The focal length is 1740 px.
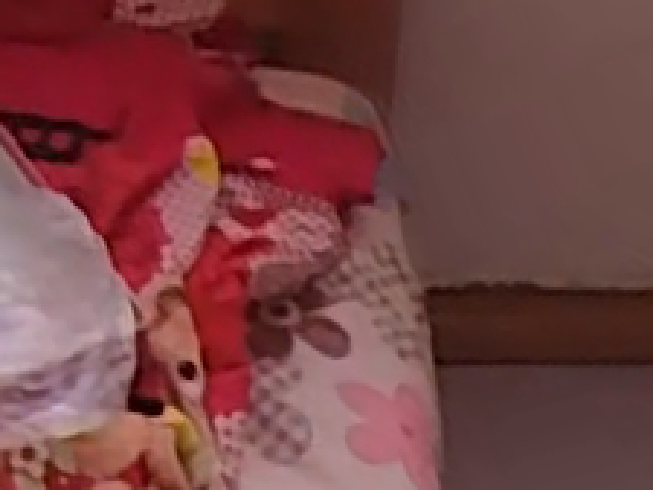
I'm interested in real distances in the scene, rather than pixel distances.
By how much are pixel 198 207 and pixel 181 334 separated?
0.329 ft

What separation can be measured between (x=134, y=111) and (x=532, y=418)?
0.64 meters

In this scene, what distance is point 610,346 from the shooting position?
1.63 metres

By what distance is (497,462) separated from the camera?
154.6cm

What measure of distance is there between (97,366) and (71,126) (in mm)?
240

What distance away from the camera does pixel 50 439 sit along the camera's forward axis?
0.85 meters

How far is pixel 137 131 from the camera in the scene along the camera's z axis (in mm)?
1070

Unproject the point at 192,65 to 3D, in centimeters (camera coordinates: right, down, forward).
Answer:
(-9.0, -12.2, 117.4)

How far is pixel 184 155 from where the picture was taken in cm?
104.4

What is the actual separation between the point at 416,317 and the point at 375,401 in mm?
106

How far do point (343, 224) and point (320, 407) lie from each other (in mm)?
157

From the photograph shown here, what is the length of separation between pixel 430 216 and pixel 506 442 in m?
0.23

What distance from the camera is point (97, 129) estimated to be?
1.07 m

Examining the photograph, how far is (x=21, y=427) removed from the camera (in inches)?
33.29

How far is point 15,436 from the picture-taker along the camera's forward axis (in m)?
0.84

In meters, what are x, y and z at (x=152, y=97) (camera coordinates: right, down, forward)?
(-0.111, -0.094, 1.105)

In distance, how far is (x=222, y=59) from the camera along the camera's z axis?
119.7 centimetres

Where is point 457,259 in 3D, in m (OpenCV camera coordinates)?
(0.115, 0.013, 1.531)
